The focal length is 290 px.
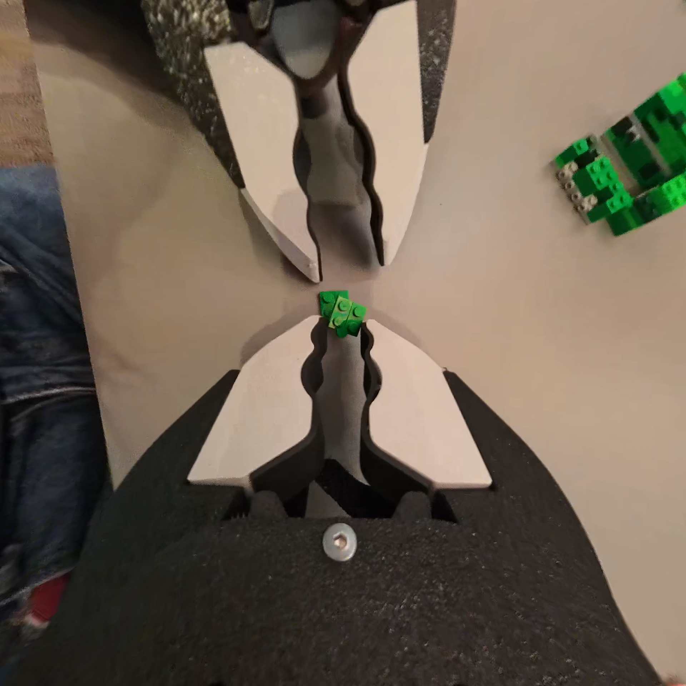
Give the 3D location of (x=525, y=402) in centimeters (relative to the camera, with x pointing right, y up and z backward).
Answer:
(10.9, -3.6, -17.2)

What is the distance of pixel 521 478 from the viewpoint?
2.50 inches

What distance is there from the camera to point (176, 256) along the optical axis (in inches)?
5.94

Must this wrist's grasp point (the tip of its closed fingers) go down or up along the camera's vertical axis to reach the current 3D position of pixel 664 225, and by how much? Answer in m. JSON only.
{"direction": "up", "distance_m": 0.070}

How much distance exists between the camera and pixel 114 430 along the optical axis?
14.0 centimetres

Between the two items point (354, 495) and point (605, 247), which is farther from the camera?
point (605, 247)

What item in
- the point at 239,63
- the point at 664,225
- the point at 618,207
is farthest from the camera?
the point at 664,225

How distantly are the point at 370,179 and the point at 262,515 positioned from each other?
0.125 m

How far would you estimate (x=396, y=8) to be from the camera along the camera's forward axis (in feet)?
0.306

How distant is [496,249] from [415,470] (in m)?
0.162

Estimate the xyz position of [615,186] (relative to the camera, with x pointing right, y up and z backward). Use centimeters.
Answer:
(16.2, 9.3, -17.1)

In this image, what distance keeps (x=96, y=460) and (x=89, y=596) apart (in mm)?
196

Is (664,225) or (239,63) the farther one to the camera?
(664,225)

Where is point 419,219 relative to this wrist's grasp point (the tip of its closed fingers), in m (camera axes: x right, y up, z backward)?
(0.045, 0.064, -0.028)

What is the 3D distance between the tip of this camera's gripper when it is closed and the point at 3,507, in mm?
205

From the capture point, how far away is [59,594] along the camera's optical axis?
16.5cm

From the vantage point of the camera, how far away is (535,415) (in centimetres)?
17.2

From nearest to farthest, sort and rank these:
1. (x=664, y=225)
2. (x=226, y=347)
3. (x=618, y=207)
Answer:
(x=226, y=347)
(x=618, y=207)
(x=664, y=225)

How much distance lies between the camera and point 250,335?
0.153 metres

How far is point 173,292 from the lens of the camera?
14.9 cm

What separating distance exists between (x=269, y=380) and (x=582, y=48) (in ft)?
0.992

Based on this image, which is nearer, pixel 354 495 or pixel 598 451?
pixel 354 495

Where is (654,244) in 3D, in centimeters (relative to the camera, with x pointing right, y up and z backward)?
(20.9, 6.6, -19.3)

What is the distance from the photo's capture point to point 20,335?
17.4 centimetres

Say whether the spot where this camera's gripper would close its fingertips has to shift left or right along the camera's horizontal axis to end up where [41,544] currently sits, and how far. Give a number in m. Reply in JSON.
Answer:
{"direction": "left", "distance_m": 0.171}

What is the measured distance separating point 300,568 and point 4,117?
134.4 cm

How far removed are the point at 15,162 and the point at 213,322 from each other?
3.682 feet
